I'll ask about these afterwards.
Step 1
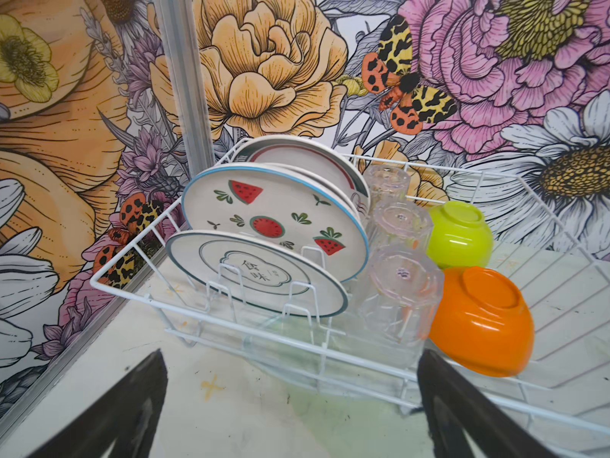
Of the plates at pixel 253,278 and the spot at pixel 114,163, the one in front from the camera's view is the plates at pixel 253,278.
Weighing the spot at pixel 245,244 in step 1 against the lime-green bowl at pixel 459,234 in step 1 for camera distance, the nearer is the spot at pixel 245,244 in step 1.
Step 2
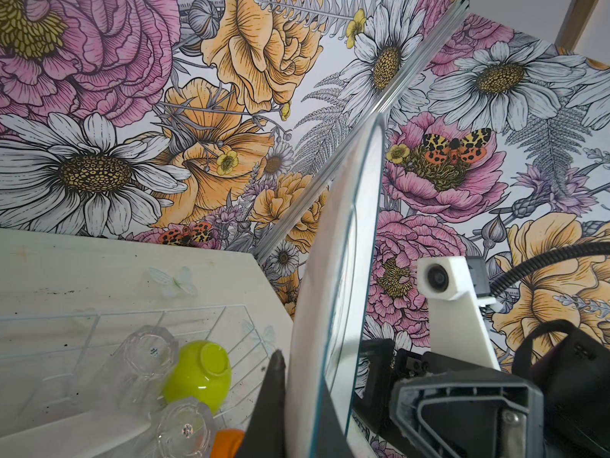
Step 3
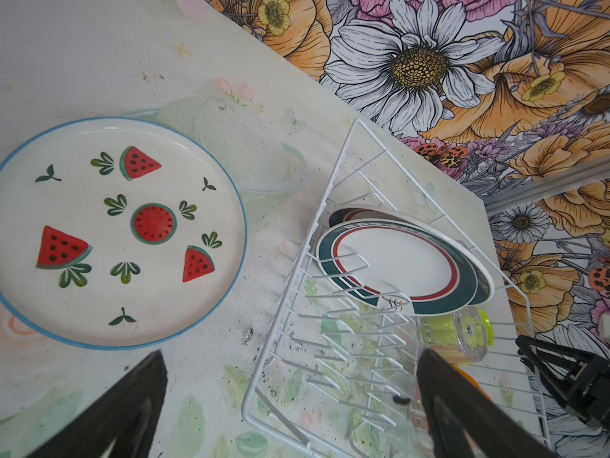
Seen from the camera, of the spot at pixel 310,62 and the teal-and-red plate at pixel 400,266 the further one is the spot at pixel 310,62.
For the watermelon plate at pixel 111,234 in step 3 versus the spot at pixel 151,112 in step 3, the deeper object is the spot at pixel 151,112 in step 3.
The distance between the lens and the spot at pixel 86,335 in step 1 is 0.34 m.
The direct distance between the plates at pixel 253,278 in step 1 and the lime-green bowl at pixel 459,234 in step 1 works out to 0.28 m.
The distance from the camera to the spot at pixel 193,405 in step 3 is 0.24 m.
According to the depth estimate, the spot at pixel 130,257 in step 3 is 0.23 m from the camera.
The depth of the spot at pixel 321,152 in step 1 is 0.28 m.
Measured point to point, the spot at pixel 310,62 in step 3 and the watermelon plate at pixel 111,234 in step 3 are 0.46 m apart.
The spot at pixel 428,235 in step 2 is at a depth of 0.71 m.
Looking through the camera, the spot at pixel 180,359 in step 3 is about 0.25 m away.
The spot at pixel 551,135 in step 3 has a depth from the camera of 0.63 m.
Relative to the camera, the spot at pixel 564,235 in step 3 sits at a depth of 0.73 m.
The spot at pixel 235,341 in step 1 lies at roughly 0.29 m from the camera.
